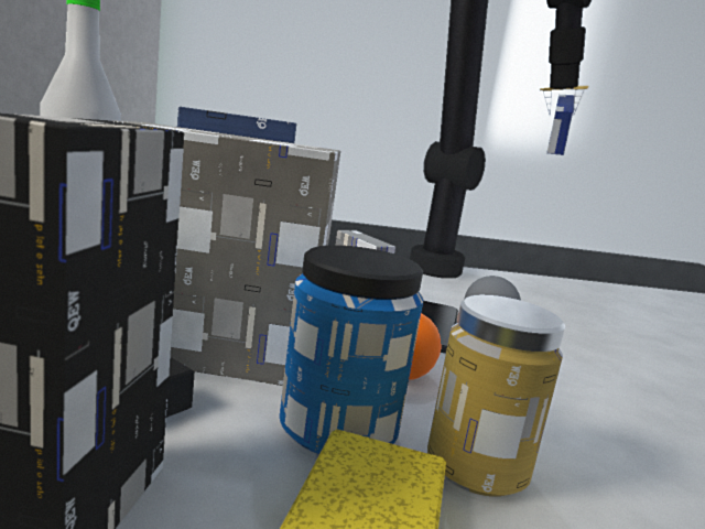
Q: Would you say the jar @ (x=496, y=393) or the box @ (x=65, y=314) is farther from the camera?
A: The jar
Q: farther from camera: the spot at (x=432, y=279) or the spot at (x=437, y=457)?
A: The spot at (x=432, y=279)
Q: which one closer to camera, the spot at (x=144, y=190) or the spot at (x=242, y=513)?
A: The spot at (x=144, y=190)
